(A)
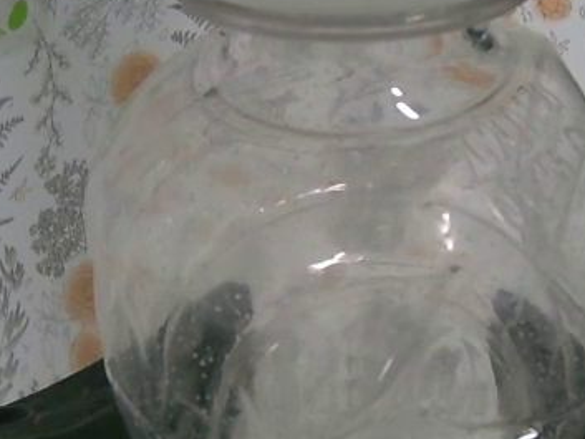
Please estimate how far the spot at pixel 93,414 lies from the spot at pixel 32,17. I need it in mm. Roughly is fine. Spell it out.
Four hundred fifty-nine millimetres.
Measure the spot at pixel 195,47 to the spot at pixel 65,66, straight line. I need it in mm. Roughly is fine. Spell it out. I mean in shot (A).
One hundred four millimetres.
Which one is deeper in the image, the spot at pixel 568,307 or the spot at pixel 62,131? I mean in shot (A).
The spot at pixel 62,131.
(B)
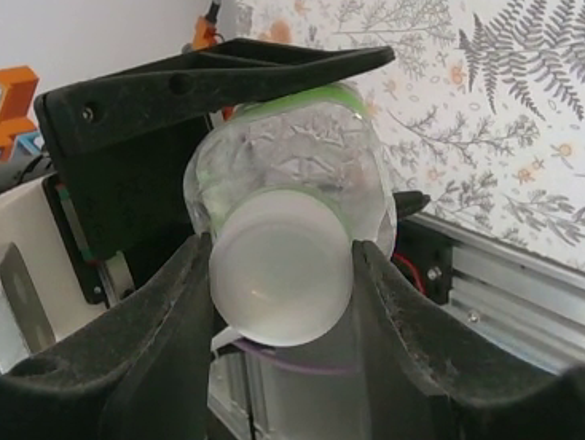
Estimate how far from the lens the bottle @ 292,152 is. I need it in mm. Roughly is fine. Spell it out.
One hundred eighty-four millimetres.
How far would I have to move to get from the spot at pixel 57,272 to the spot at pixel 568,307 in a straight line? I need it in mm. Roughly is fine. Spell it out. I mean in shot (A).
Three hundred thirty-one millimetres.
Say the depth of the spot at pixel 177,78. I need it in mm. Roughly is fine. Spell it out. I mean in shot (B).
Two hundred sixteen millimetres.
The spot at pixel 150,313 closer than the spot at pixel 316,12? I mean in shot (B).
Yes.
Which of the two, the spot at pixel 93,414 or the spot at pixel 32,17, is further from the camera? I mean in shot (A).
The spot at pixel 32,17.
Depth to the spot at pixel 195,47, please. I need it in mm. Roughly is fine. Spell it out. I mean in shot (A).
Four hundred forty-one millimetres.
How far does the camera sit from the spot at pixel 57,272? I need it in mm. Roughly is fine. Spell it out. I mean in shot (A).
Four hundred fifty-nine millimetres.
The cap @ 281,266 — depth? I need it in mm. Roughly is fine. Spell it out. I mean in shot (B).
One hundred forty-four millimetres.
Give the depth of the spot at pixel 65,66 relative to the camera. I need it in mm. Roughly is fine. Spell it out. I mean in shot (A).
Four hundred eighty millimetres.
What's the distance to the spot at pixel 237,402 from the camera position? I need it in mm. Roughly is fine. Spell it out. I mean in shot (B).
One thousand one hundred forty-seven millimetres.
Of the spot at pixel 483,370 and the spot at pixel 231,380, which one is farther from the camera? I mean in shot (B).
The spot at pixel 231,380.
